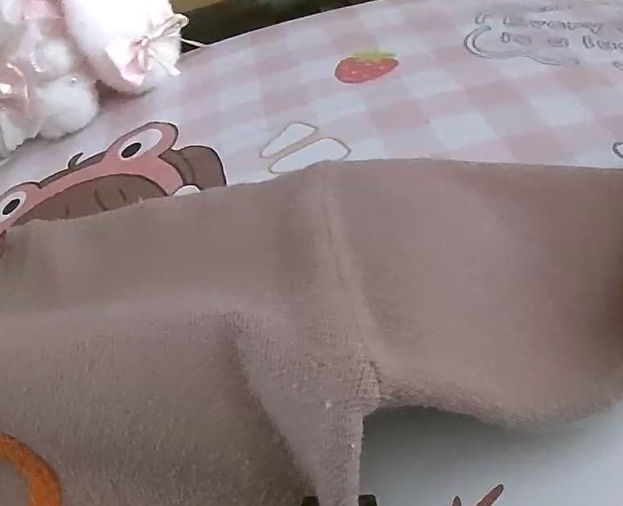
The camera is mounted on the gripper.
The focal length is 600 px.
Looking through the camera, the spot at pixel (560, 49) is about 32 centimetres away.
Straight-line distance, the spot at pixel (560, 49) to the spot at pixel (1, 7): 34 centimetres.
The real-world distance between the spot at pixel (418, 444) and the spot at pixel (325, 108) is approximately 21 centimetres.
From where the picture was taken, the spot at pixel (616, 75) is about 29 centimetres away.
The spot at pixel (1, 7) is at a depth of 33 centimetres.
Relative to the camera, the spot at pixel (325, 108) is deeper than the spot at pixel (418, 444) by 15 centimetres.
